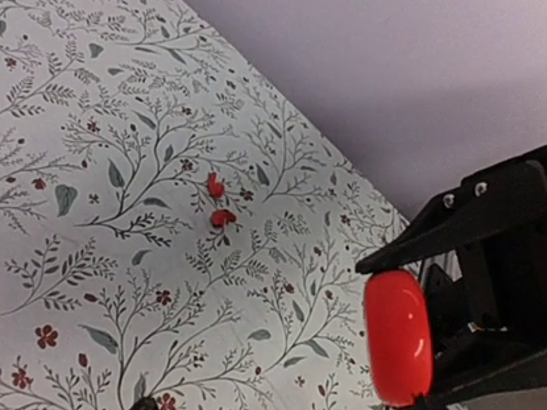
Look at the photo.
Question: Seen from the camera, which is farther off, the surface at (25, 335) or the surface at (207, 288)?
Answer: The surface at (207, 288).

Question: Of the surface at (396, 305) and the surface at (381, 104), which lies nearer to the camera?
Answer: The surface at (396, 305).

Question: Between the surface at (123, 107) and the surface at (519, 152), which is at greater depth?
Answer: The surface at (519, 152).

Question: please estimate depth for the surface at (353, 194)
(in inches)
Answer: 25.8 inches.

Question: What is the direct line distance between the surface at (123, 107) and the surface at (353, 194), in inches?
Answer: 14.0 inches.

